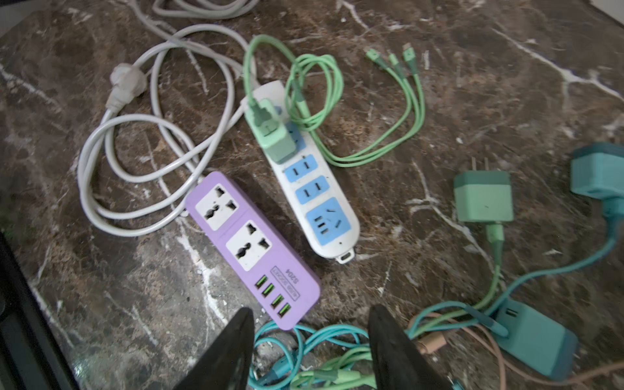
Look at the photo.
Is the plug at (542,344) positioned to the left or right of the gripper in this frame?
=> Right, judging by the image.
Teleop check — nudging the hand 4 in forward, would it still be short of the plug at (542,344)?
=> No
